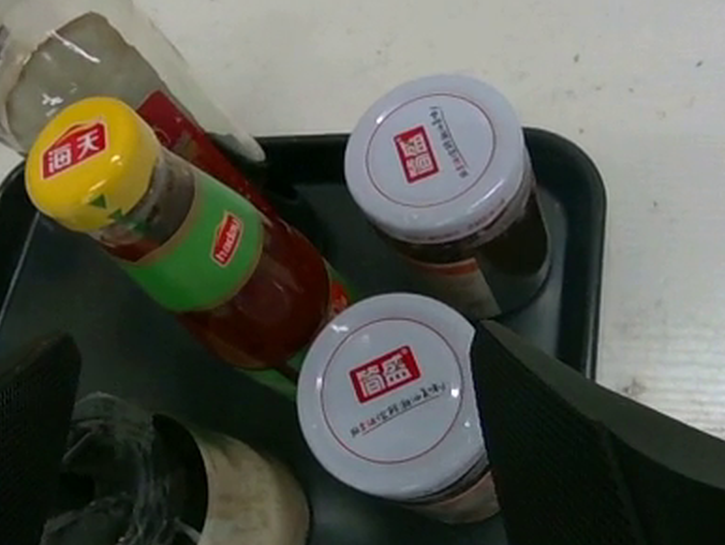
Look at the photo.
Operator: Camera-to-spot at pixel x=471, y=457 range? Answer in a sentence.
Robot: Its depth is about 8.4 inches.
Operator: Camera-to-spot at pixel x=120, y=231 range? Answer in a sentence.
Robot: Its depth is about 7.1 inches.
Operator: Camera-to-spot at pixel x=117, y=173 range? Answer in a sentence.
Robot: Its depth is about 6.6 inches.
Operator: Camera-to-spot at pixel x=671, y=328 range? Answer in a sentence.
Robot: Its depth is about 11.8 inches.
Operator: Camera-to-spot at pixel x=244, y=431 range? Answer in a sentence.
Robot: Its depth is about 13.4 inches.
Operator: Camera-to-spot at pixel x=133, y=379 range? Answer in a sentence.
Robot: Its depth is about 14.6 inches.
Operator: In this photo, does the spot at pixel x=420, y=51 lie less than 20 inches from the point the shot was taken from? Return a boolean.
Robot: True
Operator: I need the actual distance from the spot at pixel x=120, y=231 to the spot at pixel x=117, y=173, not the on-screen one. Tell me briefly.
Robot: Approximately 0.7 inches.
